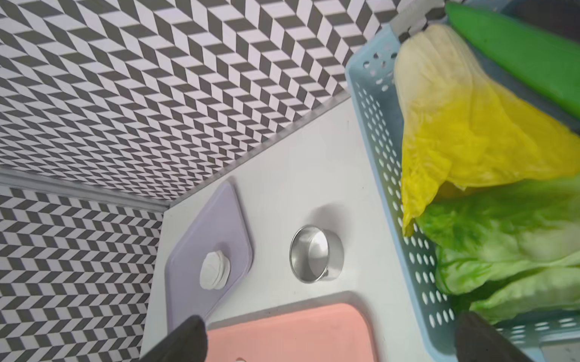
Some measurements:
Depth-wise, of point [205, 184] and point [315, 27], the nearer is point [315, 27].
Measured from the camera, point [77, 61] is 37.4 centimetres away.
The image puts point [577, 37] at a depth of 18.7 centimetres.
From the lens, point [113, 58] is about 37.1 centimetres away.
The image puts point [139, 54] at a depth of 36.6 centimetres.
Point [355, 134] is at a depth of 36.7 centimetres.
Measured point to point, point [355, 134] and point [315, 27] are 14.8 centimetres apart.
